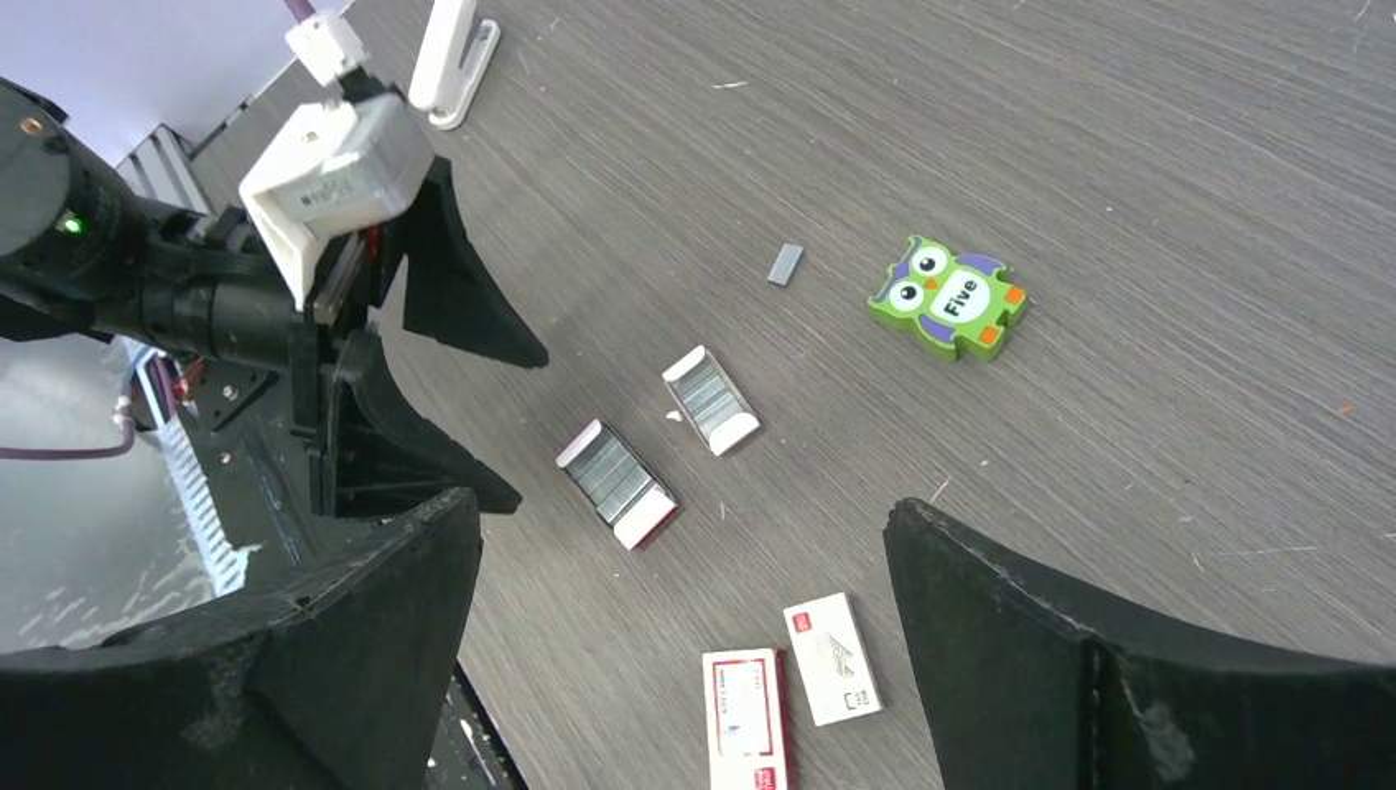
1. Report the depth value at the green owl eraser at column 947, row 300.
370 millimetres
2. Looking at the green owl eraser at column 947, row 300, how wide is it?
67 millimetres
